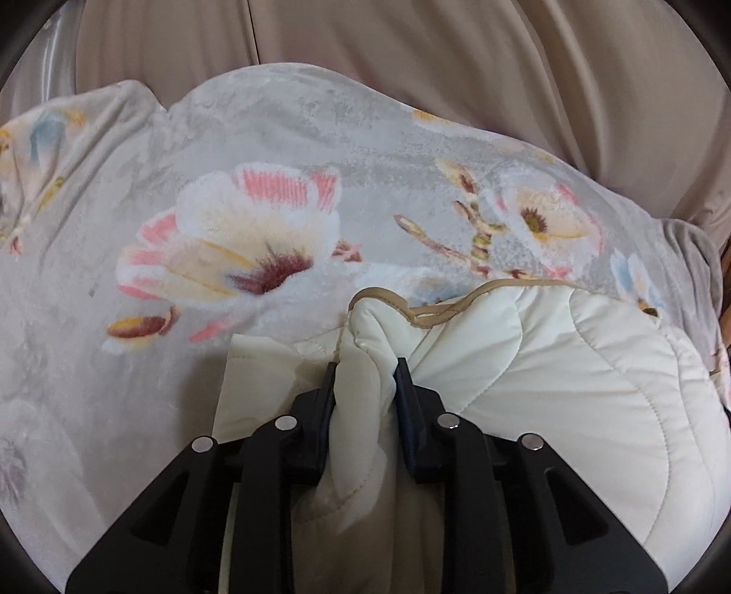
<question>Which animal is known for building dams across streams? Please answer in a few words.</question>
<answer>The beaver.</answer>
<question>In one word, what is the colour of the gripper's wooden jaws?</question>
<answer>Black, though they do not appear to be wooden.</answer>
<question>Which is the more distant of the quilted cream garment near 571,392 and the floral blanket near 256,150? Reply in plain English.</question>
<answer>Comparing how far the quilted cream garment near 571,392 and the floral blanket near 256,150 are from the camera, the farther is the floral blanket.</answer>
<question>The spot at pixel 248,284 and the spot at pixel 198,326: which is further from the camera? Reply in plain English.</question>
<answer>Of the spot at pixel 248,284 and the spot at pixel 198,326, the one farther from the camera is the spot at pixel 248,284.</answer>
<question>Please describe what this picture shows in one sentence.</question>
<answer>A black two-jawed gripper is pinching a cream quilted item with brown edging, which lies on a grey fabric printed with flowers, with a plain beige fabric behind it.</answer>
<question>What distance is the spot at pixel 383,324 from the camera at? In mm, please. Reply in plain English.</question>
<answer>The distance from the camera to the spot at pixel 383,324 is 128 mm.</answer>
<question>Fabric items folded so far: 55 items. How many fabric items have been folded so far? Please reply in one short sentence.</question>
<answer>So far, 55 items have been folded.</answer>
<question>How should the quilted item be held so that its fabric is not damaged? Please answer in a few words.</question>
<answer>Gently, by a gathered fold.</answer>
